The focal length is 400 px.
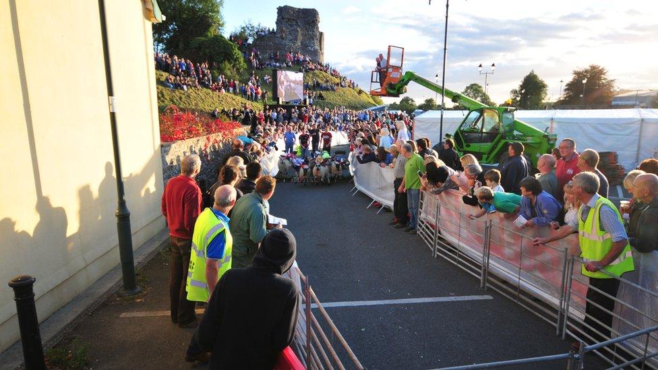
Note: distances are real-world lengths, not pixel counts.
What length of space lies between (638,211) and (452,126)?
20200 mm

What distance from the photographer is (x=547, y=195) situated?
205 inches

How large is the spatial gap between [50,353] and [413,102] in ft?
237

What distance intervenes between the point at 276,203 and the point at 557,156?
7.61 metres

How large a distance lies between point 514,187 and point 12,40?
830 cm

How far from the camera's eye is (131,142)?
7309 mm

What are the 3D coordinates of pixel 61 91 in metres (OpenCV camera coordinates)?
(-3.49, -1.21, 5.15)

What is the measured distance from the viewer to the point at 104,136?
6262mm

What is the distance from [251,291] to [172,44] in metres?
51.8

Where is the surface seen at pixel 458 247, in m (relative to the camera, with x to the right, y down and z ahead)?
(2.22, 1.07, 6.82)

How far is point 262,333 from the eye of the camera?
236 centimetres

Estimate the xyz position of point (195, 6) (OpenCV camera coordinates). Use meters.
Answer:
(-16.39, -21.88, 48.44)

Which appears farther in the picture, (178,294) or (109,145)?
(109,145)

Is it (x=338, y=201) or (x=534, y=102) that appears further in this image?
(x=534, y=102)

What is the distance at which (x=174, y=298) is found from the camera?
4770 millimetres

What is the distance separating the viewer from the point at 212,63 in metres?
39.2

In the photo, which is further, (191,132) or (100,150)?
(191,132)

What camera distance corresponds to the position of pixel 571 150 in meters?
6.96

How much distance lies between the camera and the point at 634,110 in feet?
65.7

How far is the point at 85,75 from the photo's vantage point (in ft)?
18.9

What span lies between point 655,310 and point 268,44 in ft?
246

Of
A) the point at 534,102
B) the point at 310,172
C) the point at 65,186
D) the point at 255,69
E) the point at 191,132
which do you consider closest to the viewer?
the point at 65,186

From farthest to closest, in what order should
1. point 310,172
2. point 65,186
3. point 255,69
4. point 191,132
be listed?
point 255,69 → point 310,172 → point 191,132 → point 65,186
